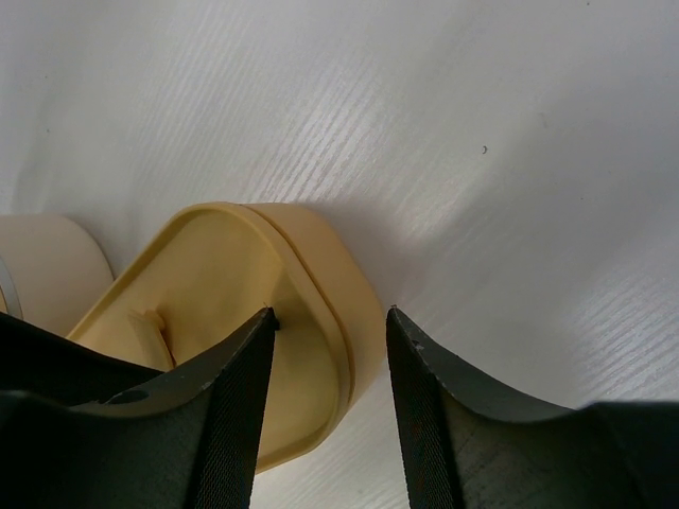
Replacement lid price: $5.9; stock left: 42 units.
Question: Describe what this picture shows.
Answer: A gripper is positioned over the edge of a rounded, rimmed object on a plain surface, with part of another rounded object at the left.

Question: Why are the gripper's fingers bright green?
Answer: The gripper's fingers are not green; they are black.

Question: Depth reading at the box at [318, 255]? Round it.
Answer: roughly 15 cm

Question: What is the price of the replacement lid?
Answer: $5.9

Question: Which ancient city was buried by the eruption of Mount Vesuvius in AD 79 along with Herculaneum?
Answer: Pompeii

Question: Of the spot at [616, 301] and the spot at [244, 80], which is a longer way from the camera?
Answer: the spot at [244, 80]

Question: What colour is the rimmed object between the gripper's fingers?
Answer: It is tan, a yellowish beige.

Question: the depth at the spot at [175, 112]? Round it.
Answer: roughly 22 cm

